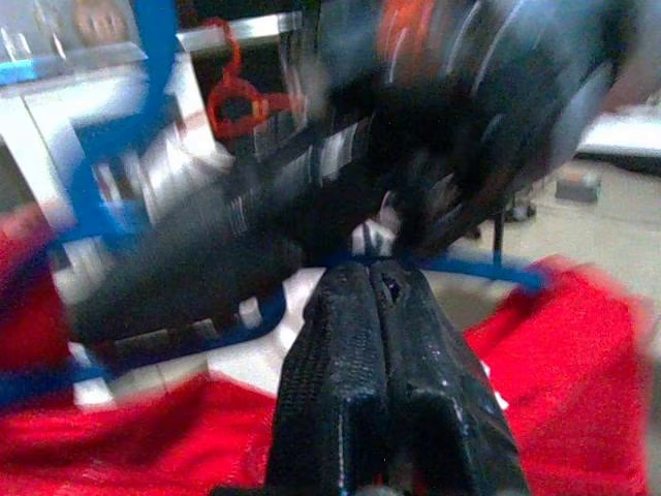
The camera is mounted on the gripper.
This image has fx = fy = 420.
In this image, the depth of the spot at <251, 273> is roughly 9.1cm.
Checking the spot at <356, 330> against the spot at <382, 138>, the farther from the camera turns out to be the spot at <382, 138>.
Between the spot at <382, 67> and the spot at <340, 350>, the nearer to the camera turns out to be the spot at <340, 350>.
